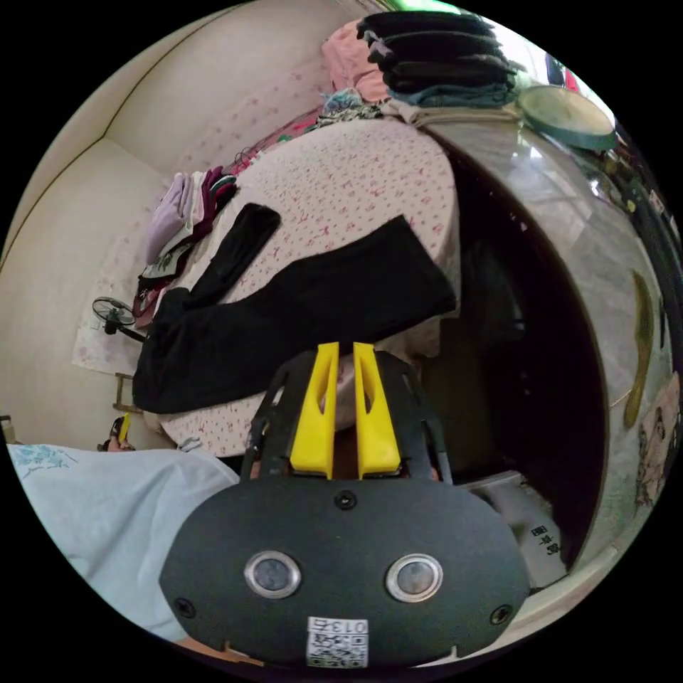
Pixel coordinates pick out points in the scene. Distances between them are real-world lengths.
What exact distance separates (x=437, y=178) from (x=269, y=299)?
401mm

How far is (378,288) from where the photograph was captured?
0.882ft

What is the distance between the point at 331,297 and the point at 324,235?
14.7 cm

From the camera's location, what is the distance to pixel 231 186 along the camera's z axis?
0.675m

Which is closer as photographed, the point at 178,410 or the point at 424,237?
the point at 424,237

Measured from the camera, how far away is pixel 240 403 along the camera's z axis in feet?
1.084

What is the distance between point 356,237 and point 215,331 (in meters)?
0.363

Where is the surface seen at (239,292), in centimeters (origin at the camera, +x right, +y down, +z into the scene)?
(-24.4, -12.9, 41.9)

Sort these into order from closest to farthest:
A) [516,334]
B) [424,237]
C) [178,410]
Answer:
[424,237] → [178,410] → [516,334]

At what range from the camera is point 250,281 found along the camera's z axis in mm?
409

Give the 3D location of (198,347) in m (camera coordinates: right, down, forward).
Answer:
(-0.363, 0.000, 0.423)

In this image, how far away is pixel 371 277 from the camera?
27.6 centimetres

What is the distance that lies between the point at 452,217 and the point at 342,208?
0.706 feet

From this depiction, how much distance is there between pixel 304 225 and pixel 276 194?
0.893 feet

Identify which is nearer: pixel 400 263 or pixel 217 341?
pixel 400 263

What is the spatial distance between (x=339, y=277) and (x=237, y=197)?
83.5 cm

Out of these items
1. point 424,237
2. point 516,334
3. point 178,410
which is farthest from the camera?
point 516,334

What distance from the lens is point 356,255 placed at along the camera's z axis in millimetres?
296

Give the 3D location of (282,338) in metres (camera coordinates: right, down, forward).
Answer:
(-0.100, -0.015, 0.317)

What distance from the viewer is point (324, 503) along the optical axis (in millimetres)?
44

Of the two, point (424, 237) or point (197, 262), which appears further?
point (197, 262)

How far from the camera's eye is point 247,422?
0.313 m

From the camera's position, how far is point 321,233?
0.350m
